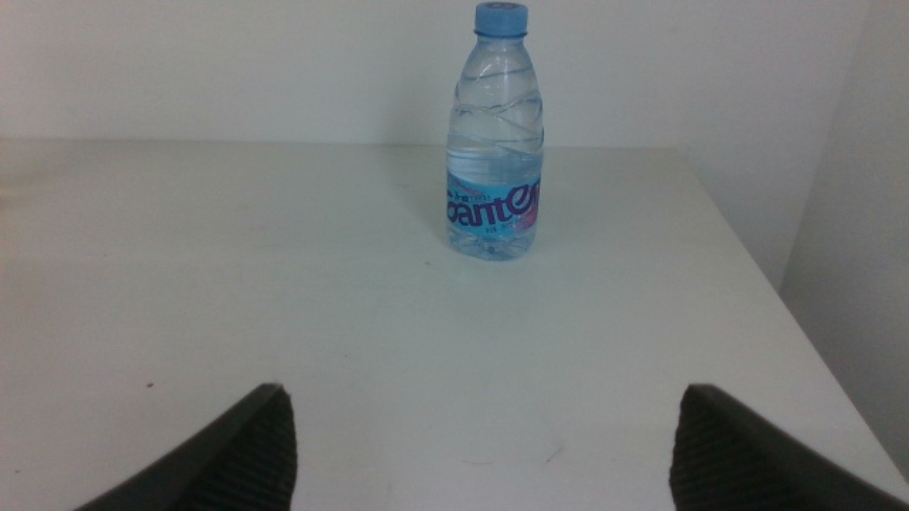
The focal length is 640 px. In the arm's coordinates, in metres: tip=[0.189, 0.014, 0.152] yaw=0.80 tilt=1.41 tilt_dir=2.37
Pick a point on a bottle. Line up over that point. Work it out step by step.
Bottle: pixel (493, 151)
Spot straight below the gripper: below the picture
Gap right in the picture ≈ 0.018 m
Gap up in the picture ≈ 0.306 m
Picture right, in the arm's axes = (cos(yaw), sin(yaw)) = (cos(0.80), sin(0.80)) = (0.697, 0.717)
Picture up, in the arm's axes = (-sin(yaw), cos(yaw)) = (-0.717, 0.697)
Move = gap right × picture right + gap up × picture up = 0.018 × (0.697, 0.717) + 0.306 × (-0.717, 0.697) = (-0.207, 0.226) m
Target = tip + move = (0.189, 0.014) + (-0.207, 0.226) = (-0.018, 0.240) m
Length of the move = √((-0.207)² + 0.226²) = 0.306 m
Already lined up (within 0.02 m)? 0.306 ≥ 0.02, so no
